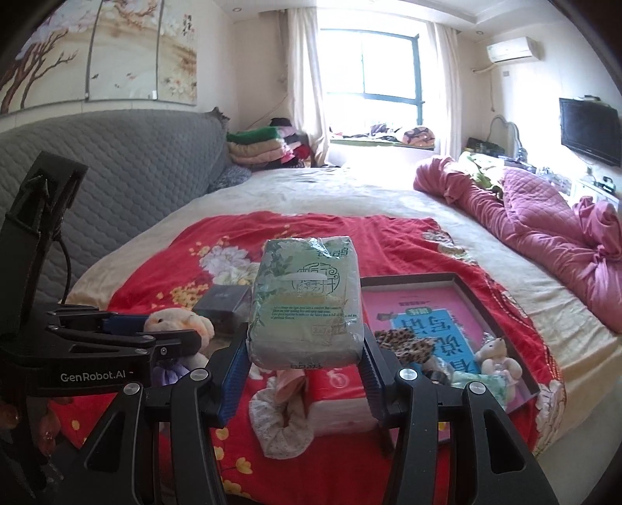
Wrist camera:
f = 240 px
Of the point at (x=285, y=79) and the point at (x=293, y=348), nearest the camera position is the point at (x=293, y=348).
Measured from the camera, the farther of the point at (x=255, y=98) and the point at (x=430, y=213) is the point at (x=255, y=98).
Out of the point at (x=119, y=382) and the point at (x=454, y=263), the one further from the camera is the point at (x=454, y=263).
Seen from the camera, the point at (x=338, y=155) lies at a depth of 277.4 cm.
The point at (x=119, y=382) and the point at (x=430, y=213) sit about 99.7 cm from each other.
